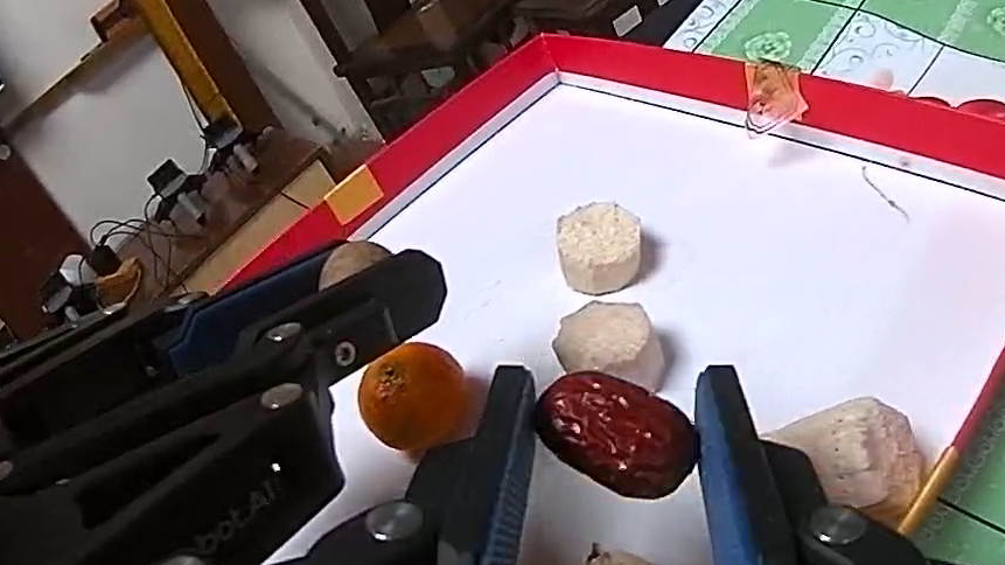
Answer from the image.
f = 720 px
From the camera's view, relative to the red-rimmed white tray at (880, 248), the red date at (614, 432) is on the left.
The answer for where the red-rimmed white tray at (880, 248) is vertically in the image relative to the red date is up.
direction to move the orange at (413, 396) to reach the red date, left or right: right
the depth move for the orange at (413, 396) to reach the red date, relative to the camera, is closer
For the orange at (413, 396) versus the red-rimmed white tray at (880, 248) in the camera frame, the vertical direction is down.
